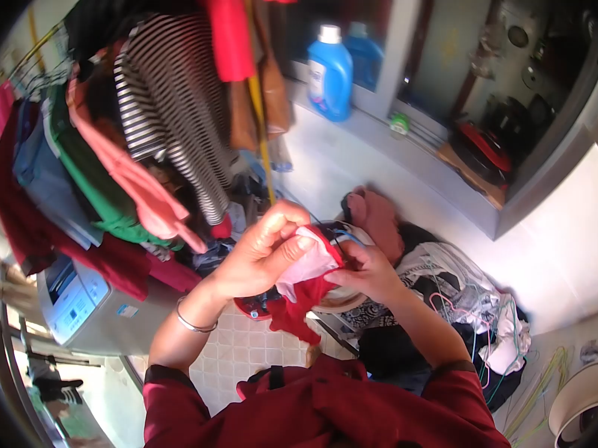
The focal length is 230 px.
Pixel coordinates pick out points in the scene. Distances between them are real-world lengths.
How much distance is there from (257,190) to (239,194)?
0.145 m

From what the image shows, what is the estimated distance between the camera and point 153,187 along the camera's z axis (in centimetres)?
36.3

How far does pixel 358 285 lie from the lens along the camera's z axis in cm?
27.6

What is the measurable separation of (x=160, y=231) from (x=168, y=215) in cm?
5.3

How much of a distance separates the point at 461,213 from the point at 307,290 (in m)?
0.505

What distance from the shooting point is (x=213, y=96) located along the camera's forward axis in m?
0.534

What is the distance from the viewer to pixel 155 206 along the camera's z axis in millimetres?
393

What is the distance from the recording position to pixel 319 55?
0.521 m

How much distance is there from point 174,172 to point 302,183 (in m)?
0.702

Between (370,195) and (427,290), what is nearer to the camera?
(427,290)

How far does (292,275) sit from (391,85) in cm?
62.0

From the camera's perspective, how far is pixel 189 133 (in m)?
0.445

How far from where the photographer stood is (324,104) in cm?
64.3

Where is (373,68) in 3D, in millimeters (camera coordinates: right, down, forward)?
(250, -528, 622)

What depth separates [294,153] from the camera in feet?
3.149

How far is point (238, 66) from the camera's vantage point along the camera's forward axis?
428 mm

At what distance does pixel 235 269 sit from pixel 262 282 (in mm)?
28

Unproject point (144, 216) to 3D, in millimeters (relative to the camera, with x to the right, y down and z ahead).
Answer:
(-328, -14, 407)

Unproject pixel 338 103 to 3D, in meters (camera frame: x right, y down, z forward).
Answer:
(0.115, -0.359, 0.609)
